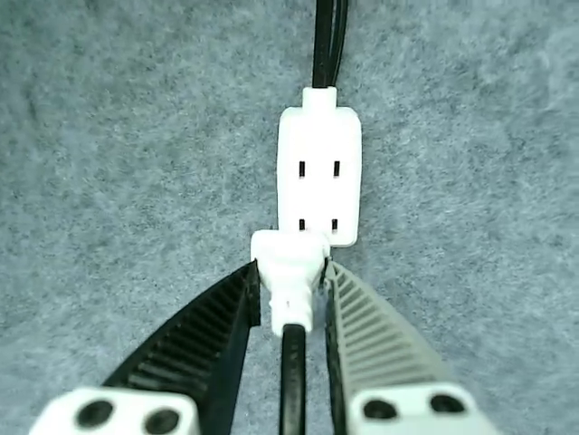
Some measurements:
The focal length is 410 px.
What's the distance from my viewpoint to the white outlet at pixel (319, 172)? I'd estimate 0.143 m.
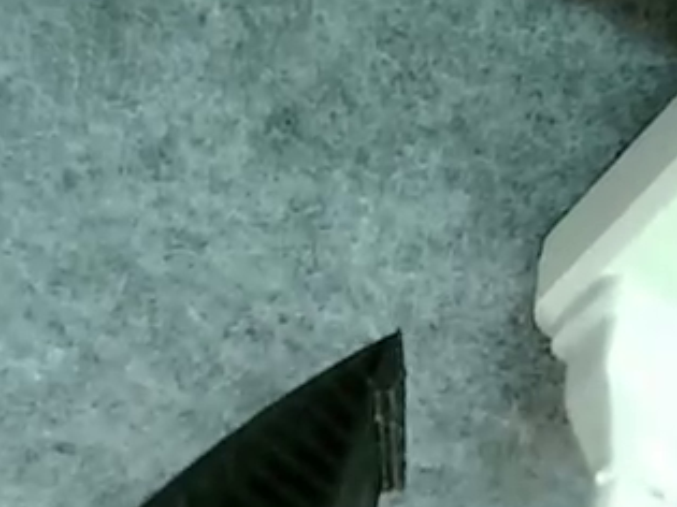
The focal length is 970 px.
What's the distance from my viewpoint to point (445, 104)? I'd estimate 0.127 m.
